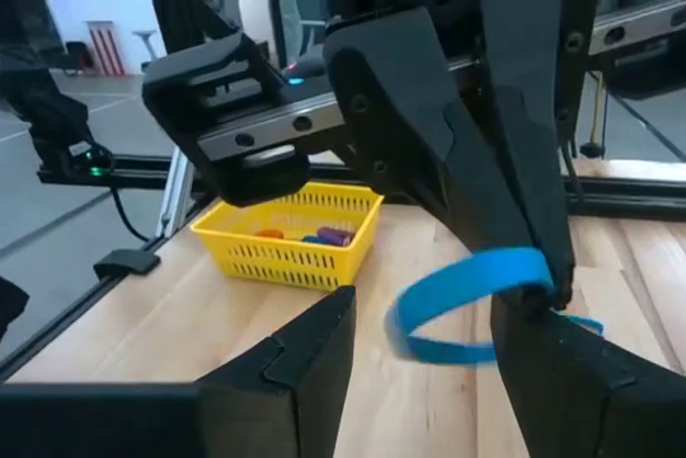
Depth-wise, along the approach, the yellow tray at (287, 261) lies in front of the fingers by 229 mm.
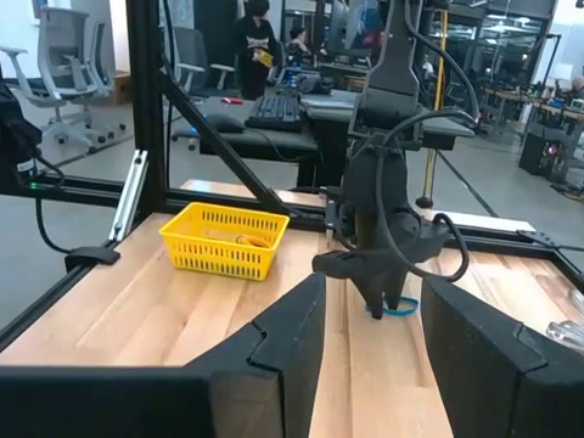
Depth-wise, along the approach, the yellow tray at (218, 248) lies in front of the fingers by 371 mm.
